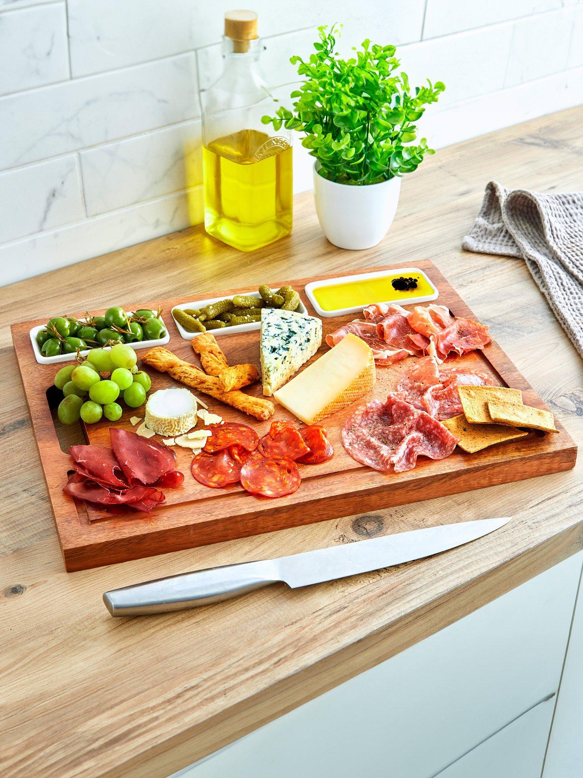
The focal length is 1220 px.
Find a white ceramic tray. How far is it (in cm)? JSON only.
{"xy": [86, 351], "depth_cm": 112.3}
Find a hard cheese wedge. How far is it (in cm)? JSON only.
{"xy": [330, 381], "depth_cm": 109.6}
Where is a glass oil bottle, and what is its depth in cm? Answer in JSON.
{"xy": [244, 146], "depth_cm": 125.7}
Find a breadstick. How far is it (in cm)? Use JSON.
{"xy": [206, 383], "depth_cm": 109.2}
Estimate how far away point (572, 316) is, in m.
1.239
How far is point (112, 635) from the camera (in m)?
0.930
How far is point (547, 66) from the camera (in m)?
1.624
